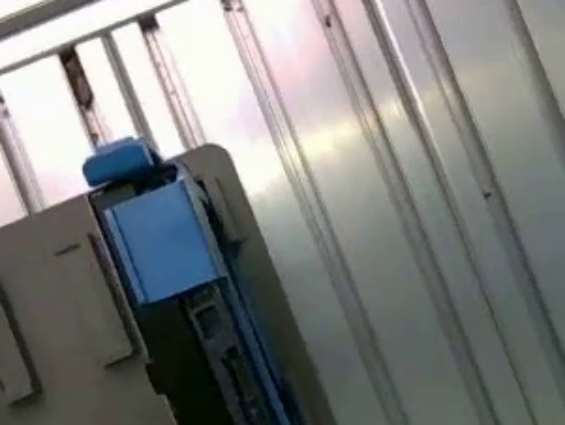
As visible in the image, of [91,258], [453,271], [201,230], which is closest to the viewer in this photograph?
[201,230]

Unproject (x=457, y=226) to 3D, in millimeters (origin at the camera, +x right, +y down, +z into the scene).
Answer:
(81, 7, 349)

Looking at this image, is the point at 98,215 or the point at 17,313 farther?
the point at 17,313

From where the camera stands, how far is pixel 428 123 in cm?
35.1

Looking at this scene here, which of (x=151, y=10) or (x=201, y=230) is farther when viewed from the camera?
(x=151, y=10)

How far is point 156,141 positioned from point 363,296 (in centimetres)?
11.9

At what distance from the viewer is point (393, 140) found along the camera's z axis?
0.350 metres

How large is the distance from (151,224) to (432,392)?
0.203 metres

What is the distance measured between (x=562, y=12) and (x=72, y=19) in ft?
0.747

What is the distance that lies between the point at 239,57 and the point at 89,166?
0.184 m

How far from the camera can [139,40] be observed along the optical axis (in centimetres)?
34.9

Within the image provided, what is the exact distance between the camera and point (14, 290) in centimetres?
33.1

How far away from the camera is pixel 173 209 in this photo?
0.185m

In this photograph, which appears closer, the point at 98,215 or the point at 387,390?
the point at 98,215

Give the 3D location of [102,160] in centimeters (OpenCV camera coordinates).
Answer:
(-4.3, -1.2, 17.9)

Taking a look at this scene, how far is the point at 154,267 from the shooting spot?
18.4cm

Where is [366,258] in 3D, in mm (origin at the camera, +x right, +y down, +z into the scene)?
(39, 22, 346)

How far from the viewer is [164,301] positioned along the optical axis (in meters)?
0.187

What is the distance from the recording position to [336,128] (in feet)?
1.147

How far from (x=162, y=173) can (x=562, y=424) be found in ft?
0.801

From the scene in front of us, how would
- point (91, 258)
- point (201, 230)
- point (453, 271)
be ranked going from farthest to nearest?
point (453, 271) > point (91, 258) > point (201, 230)

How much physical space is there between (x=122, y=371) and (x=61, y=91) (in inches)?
5.20

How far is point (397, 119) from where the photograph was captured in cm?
35.0
